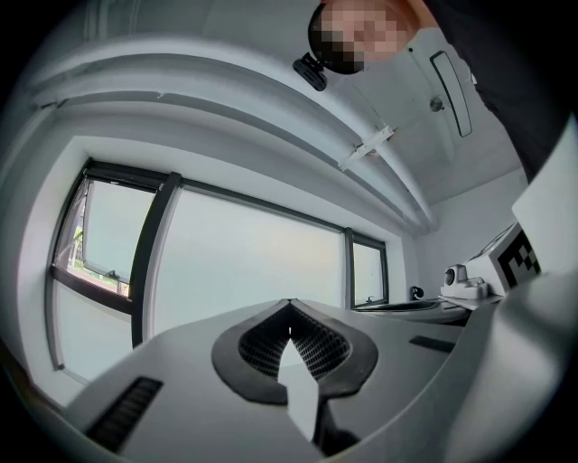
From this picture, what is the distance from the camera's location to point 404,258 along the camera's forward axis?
1.49m

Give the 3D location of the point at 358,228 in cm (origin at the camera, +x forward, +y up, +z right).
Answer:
(138.6, 4.0, 75.1)

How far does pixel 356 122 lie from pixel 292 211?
769 millimetres

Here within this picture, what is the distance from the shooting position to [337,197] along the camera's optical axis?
102.5 cm

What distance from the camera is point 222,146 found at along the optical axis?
661 mm

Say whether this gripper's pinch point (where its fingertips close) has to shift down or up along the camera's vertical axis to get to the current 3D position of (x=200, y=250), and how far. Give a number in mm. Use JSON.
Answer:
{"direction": "down", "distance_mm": 63}

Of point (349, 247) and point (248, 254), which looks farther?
point (349, 247)

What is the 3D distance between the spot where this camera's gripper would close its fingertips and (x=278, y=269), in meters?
0.94

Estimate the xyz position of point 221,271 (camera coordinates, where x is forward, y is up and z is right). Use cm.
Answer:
(82.1, -25.9, -43.7)

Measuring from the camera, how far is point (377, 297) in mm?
1500

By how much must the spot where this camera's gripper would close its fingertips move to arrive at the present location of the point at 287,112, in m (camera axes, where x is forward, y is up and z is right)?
(0.452, 0.658, -0.014)

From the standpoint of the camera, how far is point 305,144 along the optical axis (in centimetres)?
79.3

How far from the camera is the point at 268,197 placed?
0.98 m

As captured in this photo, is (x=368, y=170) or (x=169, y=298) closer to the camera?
(x=169, y=298)

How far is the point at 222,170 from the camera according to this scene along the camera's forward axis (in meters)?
0.72

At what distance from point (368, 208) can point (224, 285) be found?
4.698 feet

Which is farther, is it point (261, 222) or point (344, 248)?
point (344, 248)

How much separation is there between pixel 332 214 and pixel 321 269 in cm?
51.0

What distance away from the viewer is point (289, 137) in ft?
2.46

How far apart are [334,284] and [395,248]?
111.7 centimetres

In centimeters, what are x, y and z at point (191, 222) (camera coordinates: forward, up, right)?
(79.5, 6.7, -64.9)

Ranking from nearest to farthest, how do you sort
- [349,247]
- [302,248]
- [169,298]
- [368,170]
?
[169,298]
[368,170]
[302,248]
[349,247]

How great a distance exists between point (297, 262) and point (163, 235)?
38.73 inches

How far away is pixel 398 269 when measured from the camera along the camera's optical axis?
149.6 centimetres

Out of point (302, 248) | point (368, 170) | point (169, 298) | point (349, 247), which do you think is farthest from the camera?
point (349, 247)

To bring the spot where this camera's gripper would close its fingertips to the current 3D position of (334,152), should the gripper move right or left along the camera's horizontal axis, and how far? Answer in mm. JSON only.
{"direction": "right", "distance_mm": 283}

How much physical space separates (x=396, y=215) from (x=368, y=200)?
59.4 cm
